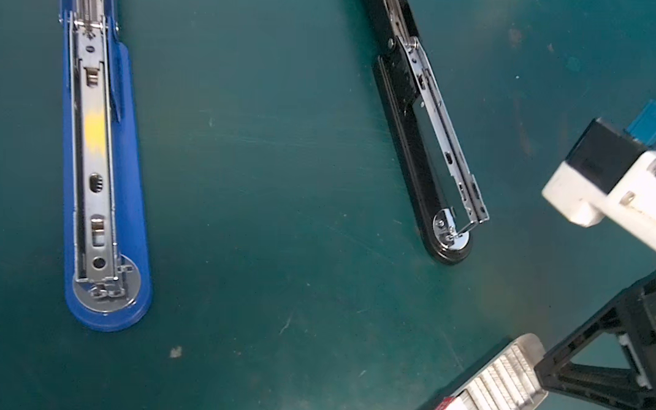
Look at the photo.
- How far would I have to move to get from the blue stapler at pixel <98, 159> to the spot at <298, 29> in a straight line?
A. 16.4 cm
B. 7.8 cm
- A. 16.4 cm
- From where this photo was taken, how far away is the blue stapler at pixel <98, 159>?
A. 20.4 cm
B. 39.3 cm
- A. 20.4 cm
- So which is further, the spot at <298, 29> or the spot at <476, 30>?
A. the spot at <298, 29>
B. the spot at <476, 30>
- B. the spot at <476, 30>
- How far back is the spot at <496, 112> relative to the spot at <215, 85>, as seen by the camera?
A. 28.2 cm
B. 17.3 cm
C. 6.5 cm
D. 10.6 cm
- C. 6.5 cm
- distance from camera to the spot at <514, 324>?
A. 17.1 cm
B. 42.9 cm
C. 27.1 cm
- C. 27.1 cm
